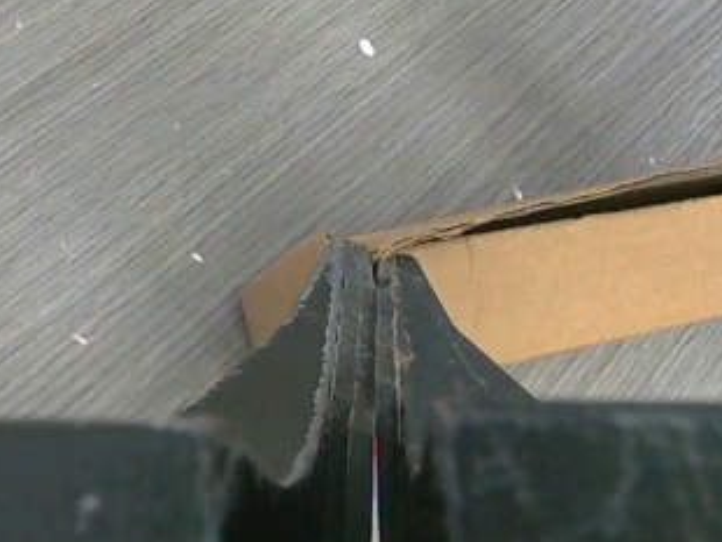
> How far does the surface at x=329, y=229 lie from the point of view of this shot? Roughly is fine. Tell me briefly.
25 cm or so.
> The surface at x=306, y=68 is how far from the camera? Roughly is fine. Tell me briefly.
Roughly 26 cm from the viewpoint.
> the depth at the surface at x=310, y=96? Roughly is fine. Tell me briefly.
Around 26 cm.
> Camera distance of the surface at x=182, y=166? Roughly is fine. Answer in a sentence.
It's roughly 24 cm from the lens.
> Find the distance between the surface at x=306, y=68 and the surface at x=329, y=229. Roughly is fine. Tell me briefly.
Approximately 5 cm.
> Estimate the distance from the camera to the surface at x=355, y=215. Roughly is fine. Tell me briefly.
Estimated at 25 cm.
